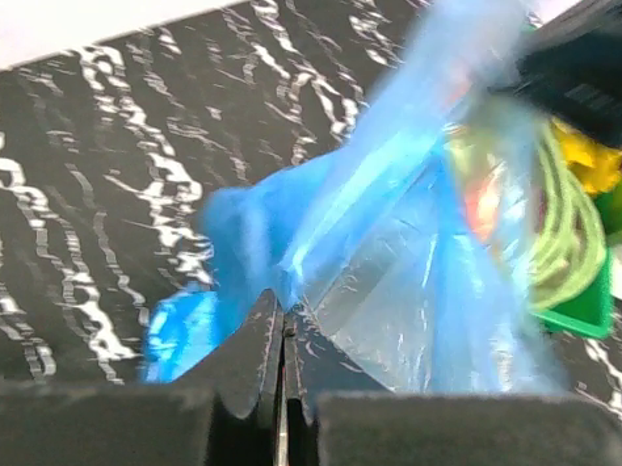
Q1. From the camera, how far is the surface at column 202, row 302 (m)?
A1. 0.443

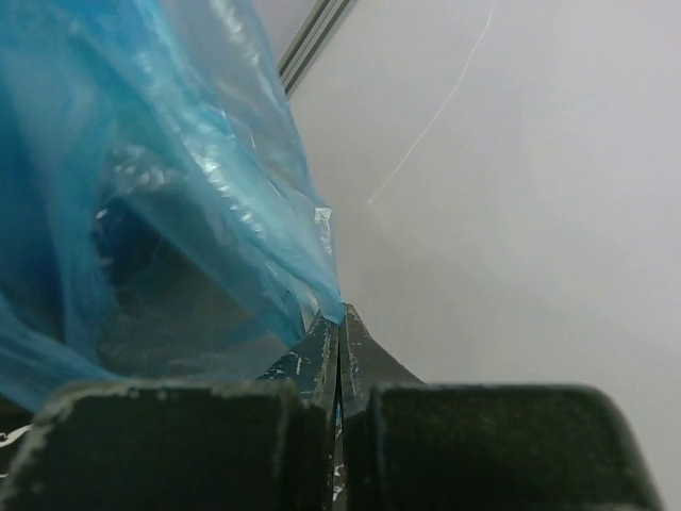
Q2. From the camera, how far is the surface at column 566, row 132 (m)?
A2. 0.409

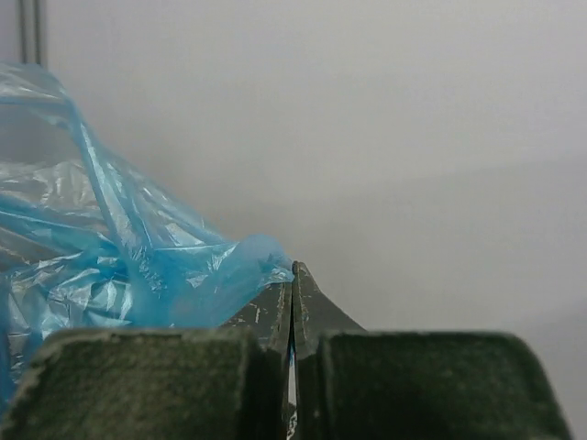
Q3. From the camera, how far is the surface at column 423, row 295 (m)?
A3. 0.571

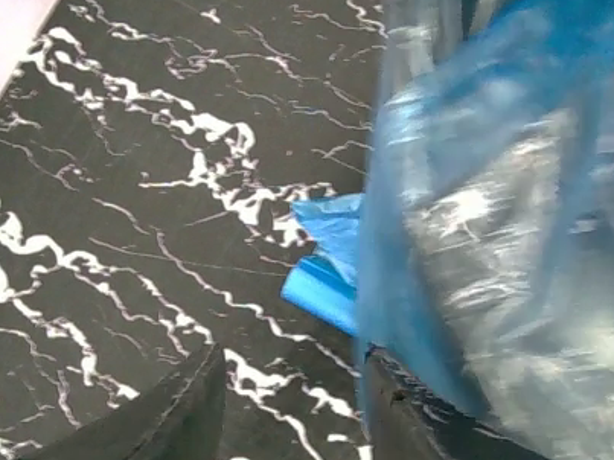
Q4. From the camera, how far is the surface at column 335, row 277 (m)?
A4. 0.363

